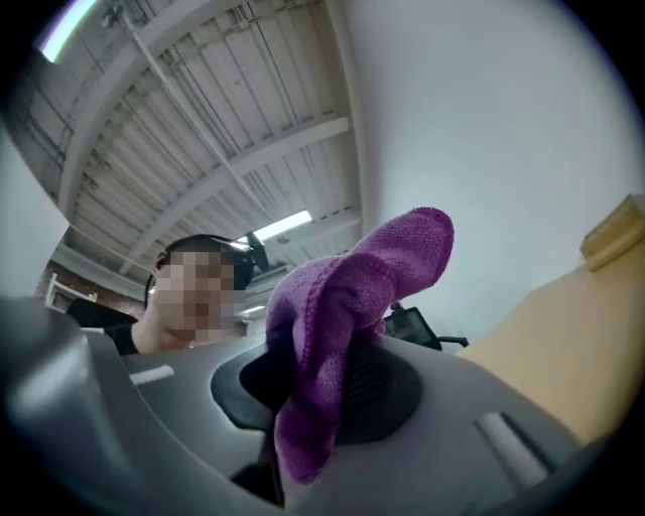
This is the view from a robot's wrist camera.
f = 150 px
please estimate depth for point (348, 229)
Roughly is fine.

332 cm

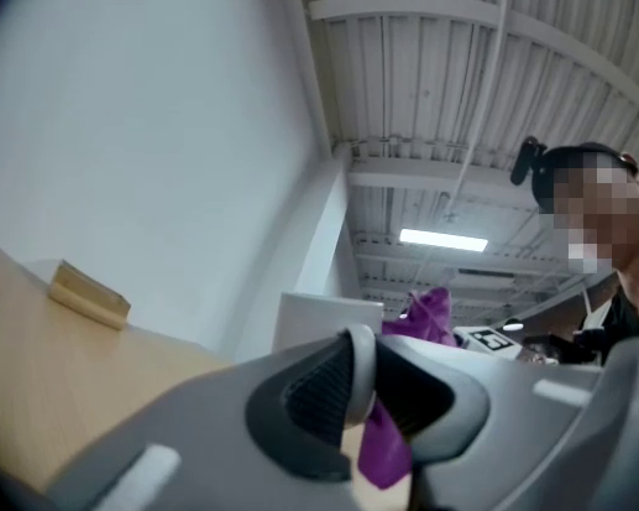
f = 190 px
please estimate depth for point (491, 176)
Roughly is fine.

135 cm

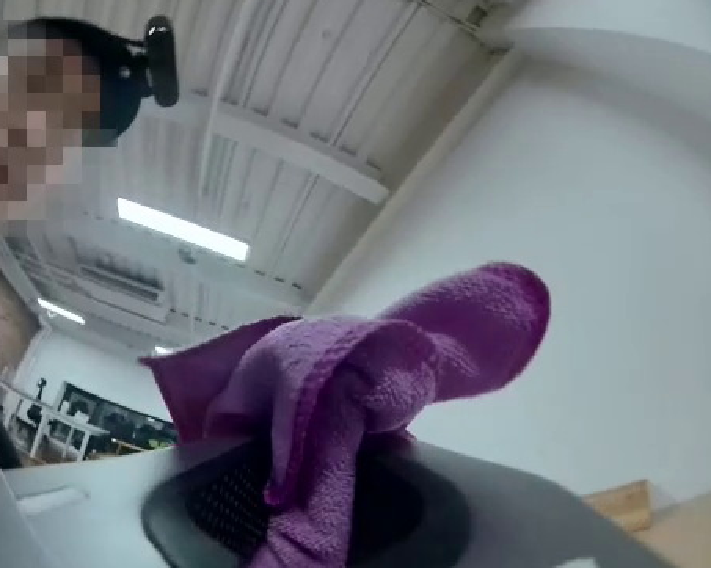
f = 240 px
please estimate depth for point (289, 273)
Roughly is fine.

266 cm

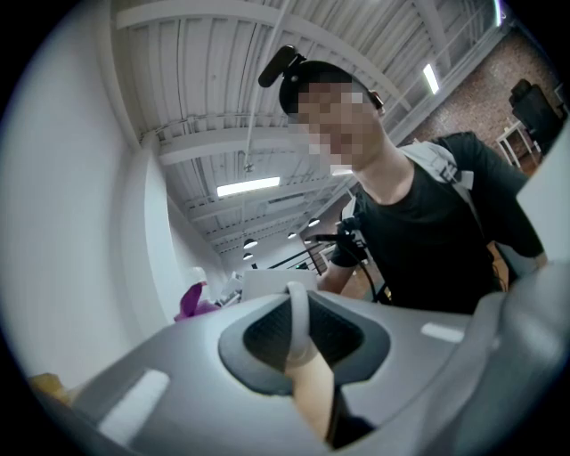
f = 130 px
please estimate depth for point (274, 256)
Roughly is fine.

490 cm

